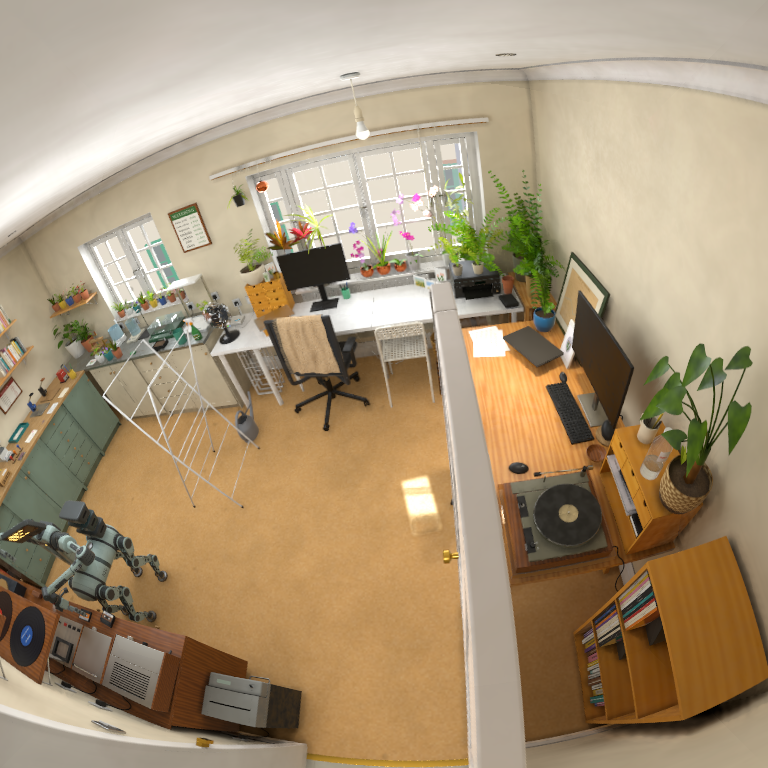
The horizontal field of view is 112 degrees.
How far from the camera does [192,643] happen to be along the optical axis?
4.627 ft

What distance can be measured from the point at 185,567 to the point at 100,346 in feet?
7.94

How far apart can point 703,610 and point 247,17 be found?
1707mm

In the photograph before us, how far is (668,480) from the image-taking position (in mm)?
1092

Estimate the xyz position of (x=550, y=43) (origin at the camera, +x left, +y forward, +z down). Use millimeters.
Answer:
(-503, 787, -1028)

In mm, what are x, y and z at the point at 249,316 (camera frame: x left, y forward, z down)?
(1288, 3562, -647)

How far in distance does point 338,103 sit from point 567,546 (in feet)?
10.19

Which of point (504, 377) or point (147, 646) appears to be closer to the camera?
point (147, 646)

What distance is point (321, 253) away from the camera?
307.1cm

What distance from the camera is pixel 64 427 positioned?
303.9 centimetres

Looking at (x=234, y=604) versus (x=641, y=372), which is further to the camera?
(x=234, y=604)

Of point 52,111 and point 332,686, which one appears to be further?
point 332,686

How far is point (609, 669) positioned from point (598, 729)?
1.307 ft

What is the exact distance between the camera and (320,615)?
2103 millimetres

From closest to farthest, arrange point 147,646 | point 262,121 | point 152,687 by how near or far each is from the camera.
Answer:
point 152,687
point 147,646
point 262,121

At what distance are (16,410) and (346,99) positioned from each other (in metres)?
4.36

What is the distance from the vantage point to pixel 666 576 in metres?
0.93

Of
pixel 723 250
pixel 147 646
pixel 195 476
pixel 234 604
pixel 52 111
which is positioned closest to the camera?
pixel 52 111

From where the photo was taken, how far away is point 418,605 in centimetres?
206.3

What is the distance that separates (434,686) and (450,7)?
2.57 meters

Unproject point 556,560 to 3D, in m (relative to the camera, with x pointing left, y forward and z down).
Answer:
(-0.692, 1.356, 0.708)

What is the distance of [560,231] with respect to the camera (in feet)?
8.12

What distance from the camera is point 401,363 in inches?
148.56
